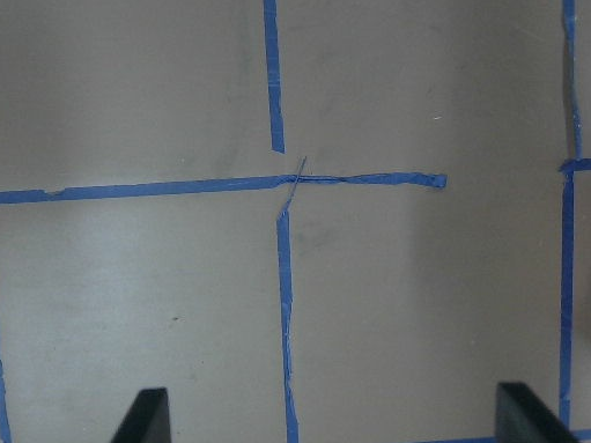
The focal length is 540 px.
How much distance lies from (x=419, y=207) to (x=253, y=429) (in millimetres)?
238

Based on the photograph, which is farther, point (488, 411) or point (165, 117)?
point (488, 411)

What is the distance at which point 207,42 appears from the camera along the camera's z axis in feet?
1.36

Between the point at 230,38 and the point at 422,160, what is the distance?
0.598 feet

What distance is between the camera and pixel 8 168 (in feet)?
1.39

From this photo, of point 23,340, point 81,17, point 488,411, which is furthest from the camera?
point 488,411

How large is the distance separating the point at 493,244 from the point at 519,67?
146mm

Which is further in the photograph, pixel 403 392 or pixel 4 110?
pixel 403 392

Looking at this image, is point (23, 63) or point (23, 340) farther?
point (23, 340)

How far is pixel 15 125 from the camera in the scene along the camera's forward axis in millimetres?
420

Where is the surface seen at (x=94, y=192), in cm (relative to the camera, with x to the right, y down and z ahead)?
(-16.3, -2.3, 43.1)

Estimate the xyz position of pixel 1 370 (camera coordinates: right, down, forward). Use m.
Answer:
(-0.248, 0.126, 0.452)

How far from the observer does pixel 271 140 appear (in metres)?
0.43

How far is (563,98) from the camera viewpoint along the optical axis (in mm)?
436

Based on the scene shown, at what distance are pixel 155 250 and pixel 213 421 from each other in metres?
0.16

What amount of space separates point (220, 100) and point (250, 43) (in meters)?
0.05

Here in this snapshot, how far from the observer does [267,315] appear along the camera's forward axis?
45.5 centimetres

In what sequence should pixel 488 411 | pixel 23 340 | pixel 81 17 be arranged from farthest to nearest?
pixel 488 411
pixel 23 340
pixel 81 17

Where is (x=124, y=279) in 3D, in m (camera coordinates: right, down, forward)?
(-0.142, 0.048, 0.444)

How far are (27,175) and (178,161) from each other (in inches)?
4.80

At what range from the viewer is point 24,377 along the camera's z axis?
454 mm

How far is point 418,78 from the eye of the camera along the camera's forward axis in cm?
42.8

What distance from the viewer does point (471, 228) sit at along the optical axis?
45.1 centimetres
